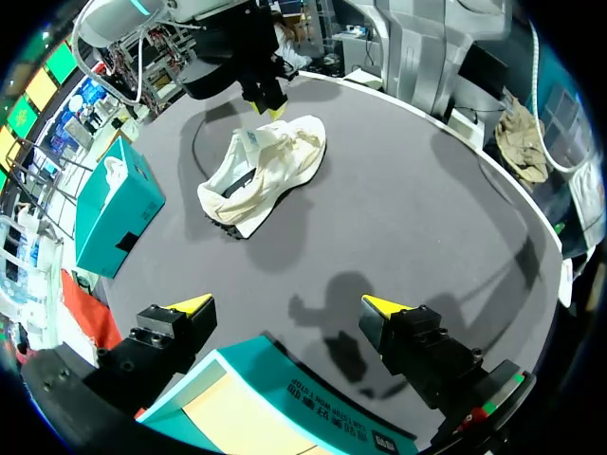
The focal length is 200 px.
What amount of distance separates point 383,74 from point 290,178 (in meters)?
0.78

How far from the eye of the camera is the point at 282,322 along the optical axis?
0.946 ft

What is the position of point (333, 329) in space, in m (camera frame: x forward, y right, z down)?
(0.271, 0.054, 0.154)

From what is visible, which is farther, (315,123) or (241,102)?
(241,102)

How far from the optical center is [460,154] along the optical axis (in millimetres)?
343

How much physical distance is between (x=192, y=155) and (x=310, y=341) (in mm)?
537

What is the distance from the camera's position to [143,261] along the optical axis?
15.07 inches

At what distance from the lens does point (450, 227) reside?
0.953 feet

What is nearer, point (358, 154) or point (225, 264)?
point (225, 264)

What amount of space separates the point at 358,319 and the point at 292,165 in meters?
0.27

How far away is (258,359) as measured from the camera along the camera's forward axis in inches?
7.92

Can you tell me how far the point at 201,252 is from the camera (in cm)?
36.1

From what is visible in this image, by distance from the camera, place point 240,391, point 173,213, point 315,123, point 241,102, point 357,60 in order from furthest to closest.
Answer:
point 357,60 > point 241,102 > point 173,213 > point 315,123 > point 240,391

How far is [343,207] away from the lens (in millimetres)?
344

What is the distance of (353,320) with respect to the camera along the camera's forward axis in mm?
271

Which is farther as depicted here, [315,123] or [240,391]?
[315,123]

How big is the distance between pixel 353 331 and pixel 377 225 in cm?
17.7

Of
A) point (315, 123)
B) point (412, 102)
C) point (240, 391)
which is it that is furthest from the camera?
point (412, 102)

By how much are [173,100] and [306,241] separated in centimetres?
285.0

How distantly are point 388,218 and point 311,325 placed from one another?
0.22m

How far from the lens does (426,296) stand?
259 mm

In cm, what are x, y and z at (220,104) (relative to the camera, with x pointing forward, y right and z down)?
(58.0, -27.2, -43.5)

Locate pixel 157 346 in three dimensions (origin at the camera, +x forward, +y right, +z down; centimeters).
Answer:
(5.1, -5.1, 4.4)
